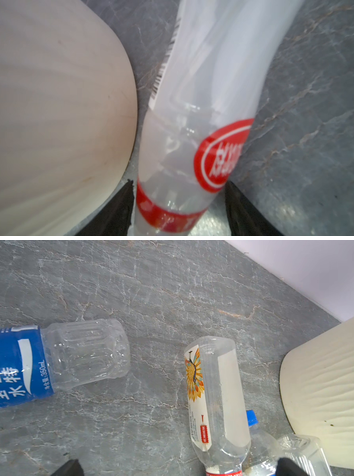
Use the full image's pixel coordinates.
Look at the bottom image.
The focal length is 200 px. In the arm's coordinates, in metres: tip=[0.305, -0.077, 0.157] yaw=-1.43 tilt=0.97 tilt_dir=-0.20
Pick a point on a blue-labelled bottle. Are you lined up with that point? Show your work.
Blue-labelled bottle: pixel (14, 366)
Spot straight below the gripper: (114, 463)
Gap right in the image ≈ -0.096 m
Gap up in the image ≈ 0.068 m
Image right, in the arm's axes = (cos(yaw), sin(yaw)) = (cos(-1.43), sin(-1.43)) = (0.140, -0.990)
Image up, in the arm's axes = (-sin(yaw), cos(yaw)) = (0.990, 0.140)
Move = gap right · image right + gap up · image up = -0.096 · (0.140, -0.990) + 0.068 · (0.990, 0.140) = (0.054, 0.105) m
Goal = tip + move = (0.305, -0.077) + (0.054, 0.105) = (0.359, 0.028) m
Distance to move = √(0.054² + 0.105²) = 0.118 m
Lined up (within 0.02 m)? 0.118 ≥ 0.02, so no
